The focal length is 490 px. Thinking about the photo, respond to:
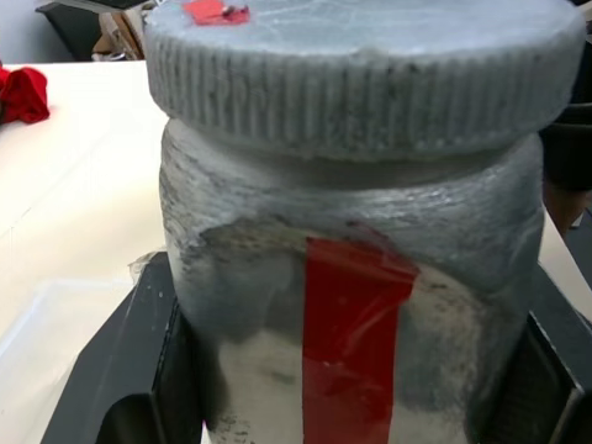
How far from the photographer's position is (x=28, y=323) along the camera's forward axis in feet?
0.98

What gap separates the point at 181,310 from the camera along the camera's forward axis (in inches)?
2.68

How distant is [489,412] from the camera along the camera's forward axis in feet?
0.23

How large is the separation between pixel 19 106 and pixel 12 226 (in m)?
0.23

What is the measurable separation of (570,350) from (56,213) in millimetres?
440

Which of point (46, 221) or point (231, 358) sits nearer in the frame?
point (231, 358)

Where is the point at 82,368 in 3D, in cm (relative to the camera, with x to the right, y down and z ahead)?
(-2.8, 1.9, 6.2)

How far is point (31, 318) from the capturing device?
0.998 ft

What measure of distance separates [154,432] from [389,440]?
3.1 centimetres

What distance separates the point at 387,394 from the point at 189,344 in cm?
2.8

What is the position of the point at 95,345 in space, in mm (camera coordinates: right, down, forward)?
(-27, 17, 65)

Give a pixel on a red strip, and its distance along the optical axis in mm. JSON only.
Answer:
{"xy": [352, 366], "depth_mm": 61}

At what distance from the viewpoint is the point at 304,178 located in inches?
2.09

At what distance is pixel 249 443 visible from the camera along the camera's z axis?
0.240 feet

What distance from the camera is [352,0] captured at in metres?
0.07

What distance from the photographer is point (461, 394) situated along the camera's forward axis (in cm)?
6.5

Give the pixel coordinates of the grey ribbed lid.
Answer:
(361, 47)
